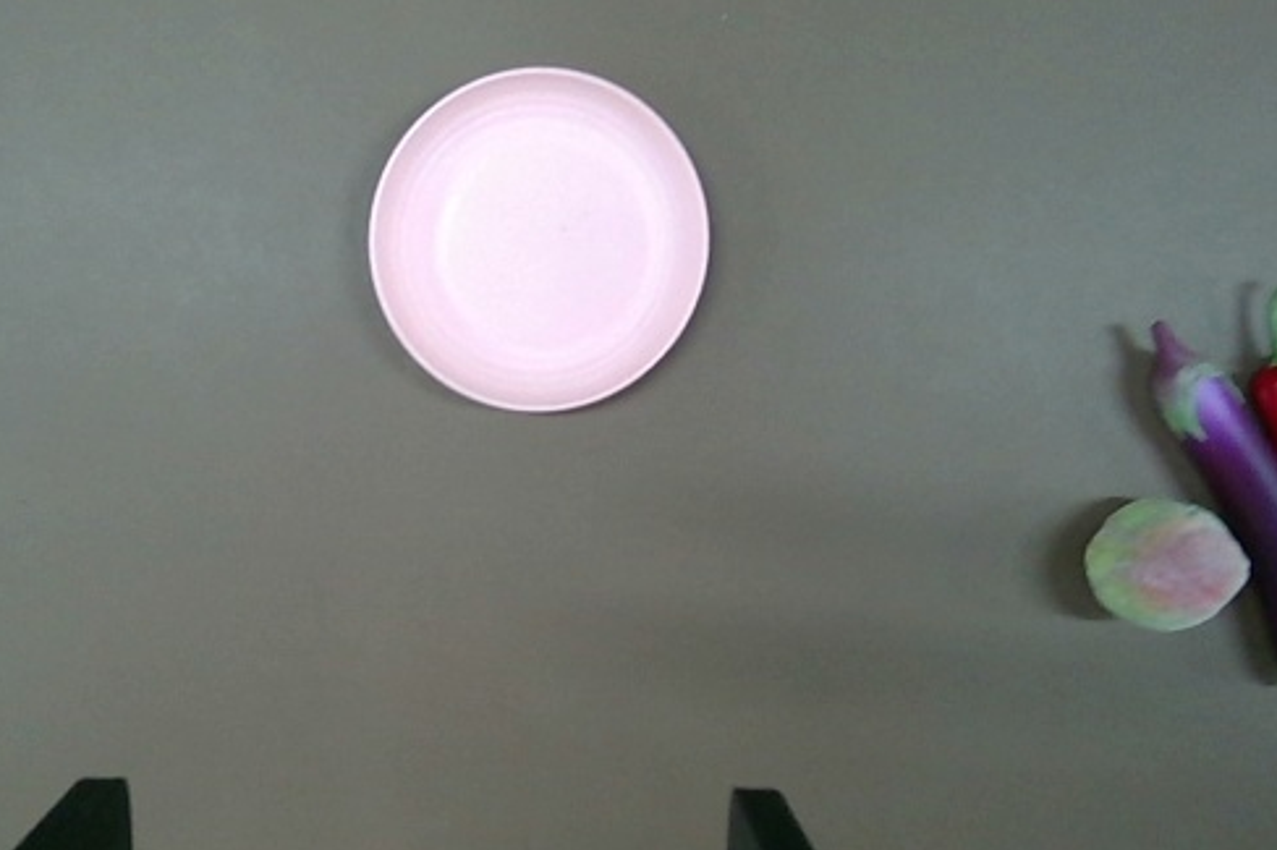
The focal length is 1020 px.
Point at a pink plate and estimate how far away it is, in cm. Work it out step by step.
Pixel: (542, 210)
Edges: (539, 69), (539, 409)
Apparent span = 409 - 69 = 340 px
Actual span ≈ 19.8 cm
Distance from the camera = focal length × actual span / apparent span = 1020 × 19.8 / 340 = 59.4 cm
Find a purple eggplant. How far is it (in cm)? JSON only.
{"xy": [1267, 511], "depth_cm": 59.2}
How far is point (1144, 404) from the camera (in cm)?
61.9
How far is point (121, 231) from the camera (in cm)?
62.6
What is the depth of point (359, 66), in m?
0.61
